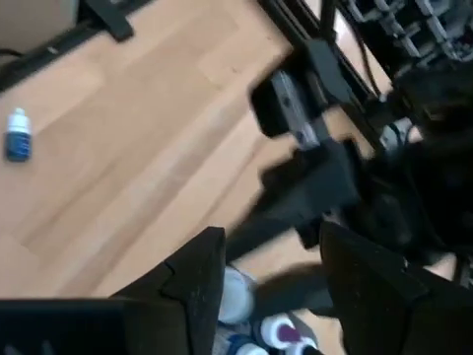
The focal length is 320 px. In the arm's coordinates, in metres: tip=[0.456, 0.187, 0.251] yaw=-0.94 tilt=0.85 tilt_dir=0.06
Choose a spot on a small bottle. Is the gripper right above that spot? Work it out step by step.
Small bottle: at (19, 126)
Where the gripper would land: (241, 241)
Gap right in the image: about -0.104 m
Gap up in the image: about 0.114 m
Image right, in the arm's axes = (cos(yaw), sin(yaw)) = (cos(-0.94), sin(-0.94)) = (0.590, -0.808)
Image up, in the arm's axes = (-sin(yaw), cos(yaw)) = (0.808, 0.590)
Move = gap right * image right + gap up * image up = -0.104 * (0.590, -0.808) + 0.114 * (0.808, 0.590) = (0.031, 0.151) m
Goal = tip + move = (0.456, 0.187) + (0.031, 0.151) = (0.487, 0.338) m
Length of the move = sqrt(0.031^2 + 0.151^2) = 0.154 m
Lined up (within 0.02 m)? 0.154 >= 0.02, so no
